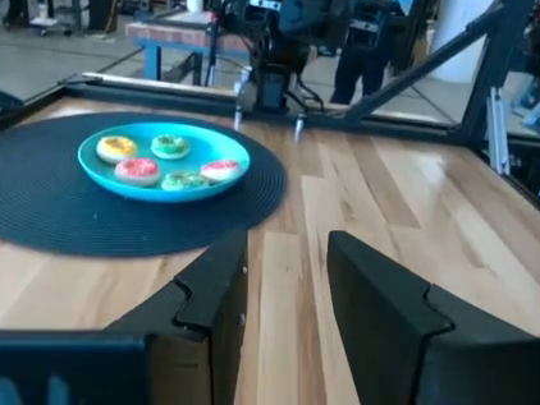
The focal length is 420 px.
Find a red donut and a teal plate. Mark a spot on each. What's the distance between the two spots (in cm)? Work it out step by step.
Red donut: at (137, 169), depth ≈ 47.0 cm
Teal plate: at (214, 147), depth ≈ 56.5 cm
Gap across the image ≈ 8.3 cm
Depth gap = 56.5 - 47.0 = 9.5 cm
Straight-line distance = √(gap across the image² + depth gap²) = √(8.3² + 9.5²) = 12.6 cm
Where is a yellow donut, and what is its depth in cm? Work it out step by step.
Position in the image: (115, 147)
Edge pixels: (97, 150), (136, 150)
Size in the image = 136 - 97 = 39 px
True size ≈ 4.5 cm
Depth = focal length · true size / size in the image = 420 · 4.5 / 39 = 48.5 cm
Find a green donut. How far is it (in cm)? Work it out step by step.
Position in the image: (181, 180)
Edge pixels: (163, 180), (207, 180)
Size in the image = 207 - 163 = 44 px
True size ≈ 4.8 cm
Depth = focal length · true size / size in the image = 420 · 4.8 / 44 = 45.8 cm
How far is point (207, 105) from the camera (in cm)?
76.1
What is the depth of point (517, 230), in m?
0.489
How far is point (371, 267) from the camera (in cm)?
8.2
